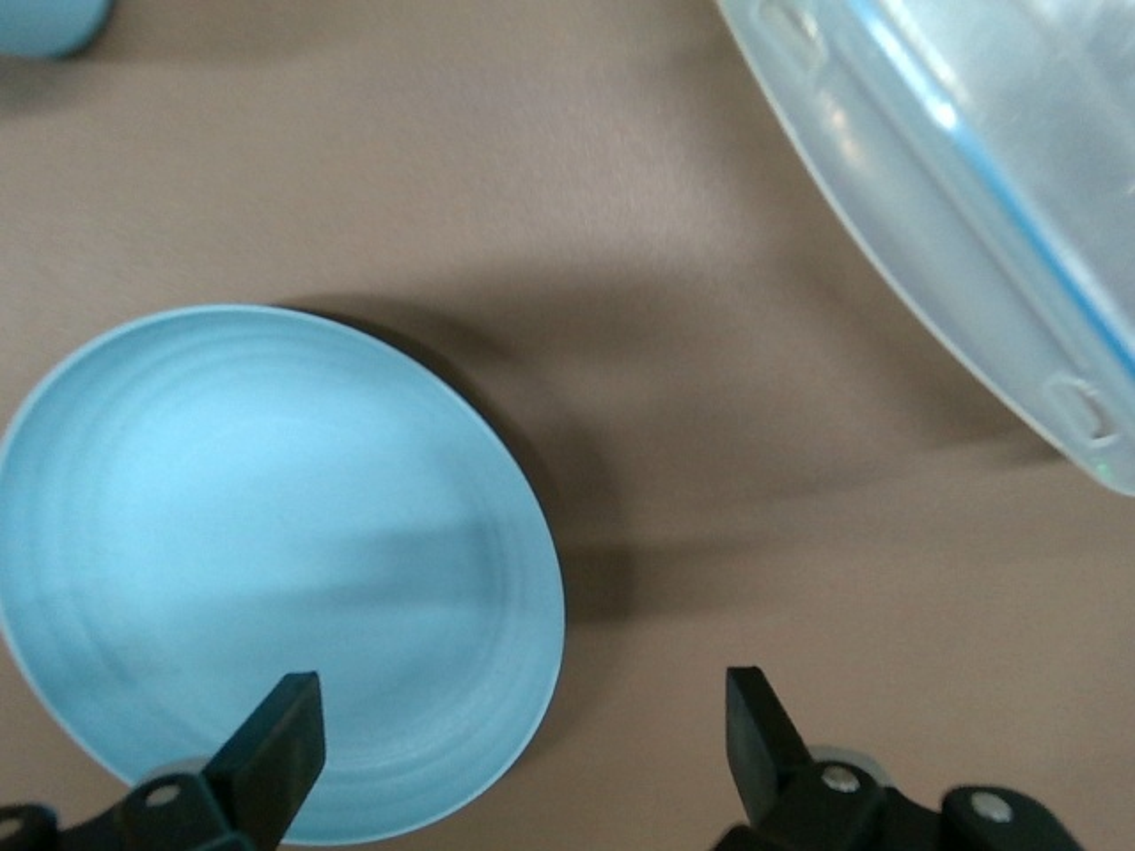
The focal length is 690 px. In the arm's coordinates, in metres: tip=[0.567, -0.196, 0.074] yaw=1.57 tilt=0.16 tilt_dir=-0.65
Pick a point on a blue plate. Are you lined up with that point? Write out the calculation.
Blue plate: pixel (250, 497)
Going straight down, the gripper lands at: (556, 560)
Error right in the picture ~ -0.111 m
Error up in the picture ~ 0.016 m
Picture right, in the arm's axes = (cos(yaw), sin(yaw)) = (cos(1.57), sin(1.57)) = (0.001, 1.000)
Picture up, in the arm's axes = (-sin(yaw), cos(yaw)) = (-1.000, 0.001)
Move = error right * picture right + error up * picture up = -0.111 * (0.001, 1.000) + 0.016 * (-1.000, 0.001) = (-0.016, -0.111) m
Target = tip + move = (0.567, -0.196) + (-0.016, -0.111) = (0.551, -0.307) m
Distance to move = sqrt((-0.016)**2 + (-0.111)**2) = 0.112 m
Lined up (within 0.02 m)? 0.112 >= 0.02, so no
